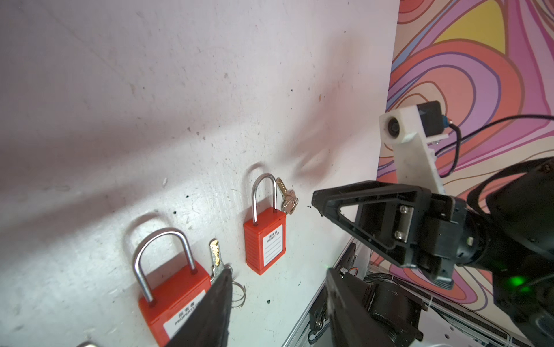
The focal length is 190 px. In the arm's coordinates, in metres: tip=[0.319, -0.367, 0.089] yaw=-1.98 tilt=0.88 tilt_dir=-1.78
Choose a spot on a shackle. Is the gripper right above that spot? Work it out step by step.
Shackle: at (164, 232)
Spot straight below the gripper: (196, 224)
Gap right in the picture ≈ -0.025 m
Gap up in the picture ≈ 0.012 m, after correcting for the viewing angle (in raw pixels, the point is below the landing spot)
Picture right, in the arm's axes = (cos(yaw), sin(yaw)) = (cos(-1.98), sin(-1.98)) = (-0.398, -0.917)
Picture up, in the arm's axes = (-sin(yaw), cos(yaw)) = (0.917, -0.398)
Move = gap right × picture right + gap up × picture up = -0.025 × (-0.398, -0.917) + 0.012 × (0.917, -0.398) = (0.021, 0.018) m
Goal = tip + move = (0.319, -0.367) + (0.021, 0.018) = (0.340, -0.349) m
Distance to move = √(0.021² + 0.018²) = 0.028 m
Lined up (within 0.02 m)? 0.028 ≥ 0.02, so no
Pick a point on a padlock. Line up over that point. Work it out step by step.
Padlock: at (168, 304)
Spot straight below the gripper: (196, 224)
Gap right in the picture ≈ -0.032 m
Gap up in the picture ≈ -0.030 m
Picture right, in the arm's axes = (cos(yaw), sin(yaw)) = (cos(-1.98), sin(-1.98)) = (-0.398, -0.917)
Picture up, in the arm's axes = (-sin(yaw), cos(yaw)) = (0.917, -0.398)
Move = gap right × picture right + gap up × picture up = -0.032 × (-0.398, -0.917) + (-0.030) × (0.917, -0.398) = (-0.015, 0.041) m
Goal = tip + move = (0.319, -0.367) + (-0.015, 0.041) = (0.304, -0.326) m
Distance to move = √((-0.015)² + 0.041²) = 0.044 m
Lined up already (within 0.02 m)? 0.044 ≥ 0.02, so no
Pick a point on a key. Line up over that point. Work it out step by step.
Key: at (289, 197)
Spot straight below the gripper: (196, 224)
Gap right in the picture ≈ 0.107 m
Gap up in the picture ≈ -0.017 m, after correcting for the viewing angle (in raw pixels, the point is above the landing spot)
Picture right, in the arm's axes = (cos(yaw), sin(yaw)) = (cos(-1.98), sin(-1.98)) = (-0.398, -0.917)
Picture up, in the arm's axes = (-sin(yaw), cos(yaw)) = (0.917, -0.398)
Move = gap right × picture right + gap up × picture up = 0.107 × (-0.398, -0.917) + (-0.017) × (0.917, -0.398) = (-0.058, -0.091) m
Goal = tip + move = (0.319, -0.367) + (-0.058, -0.091) = (0.261, -0.458) m
Distance to move = √((-0.058)² + (-0.091)²) = 0.108 m
Lined up already (within 0.02 m)? 0.108 ≥ 0.02, so no
